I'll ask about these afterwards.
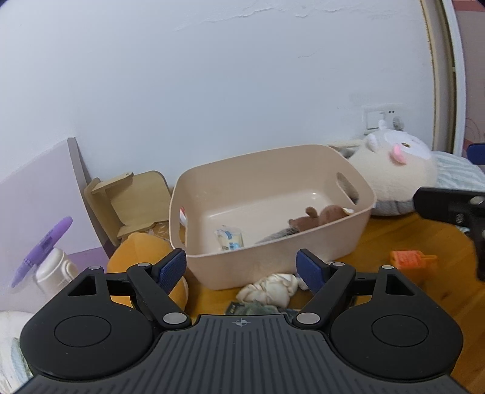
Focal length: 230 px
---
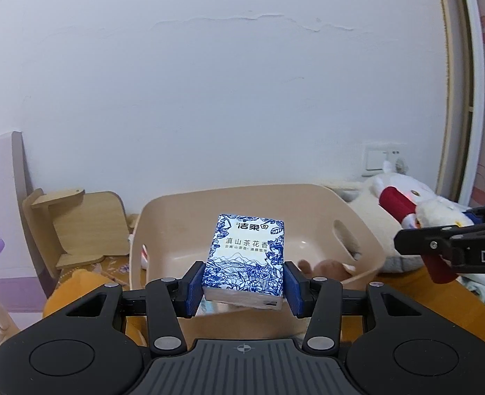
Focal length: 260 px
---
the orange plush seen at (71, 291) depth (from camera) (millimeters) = 241
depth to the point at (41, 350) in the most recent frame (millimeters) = 44
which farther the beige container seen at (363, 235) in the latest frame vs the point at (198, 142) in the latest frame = point at (198, 142) in the latest frame
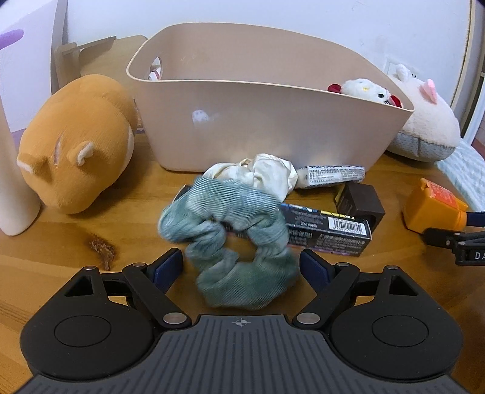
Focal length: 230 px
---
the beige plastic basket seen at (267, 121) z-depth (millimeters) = 165
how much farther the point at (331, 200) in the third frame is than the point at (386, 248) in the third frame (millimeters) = 35
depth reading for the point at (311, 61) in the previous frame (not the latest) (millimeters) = 504
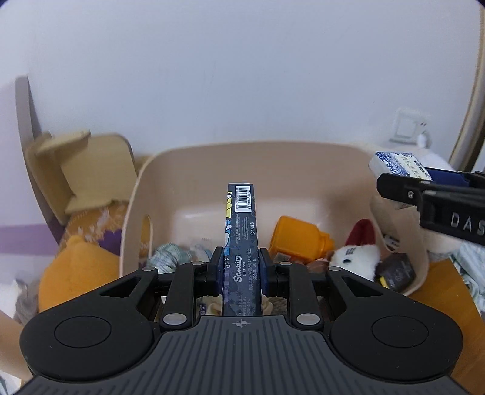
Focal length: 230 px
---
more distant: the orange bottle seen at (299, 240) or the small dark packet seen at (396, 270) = orange bottle
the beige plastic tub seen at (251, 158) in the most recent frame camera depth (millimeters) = 266
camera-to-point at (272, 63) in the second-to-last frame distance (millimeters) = 298
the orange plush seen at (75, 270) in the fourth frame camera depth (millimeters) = 173
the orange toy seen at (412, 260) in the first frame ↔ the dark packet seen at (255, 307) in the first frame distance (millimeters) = 228
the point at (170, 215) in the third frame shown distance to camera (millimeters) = 136
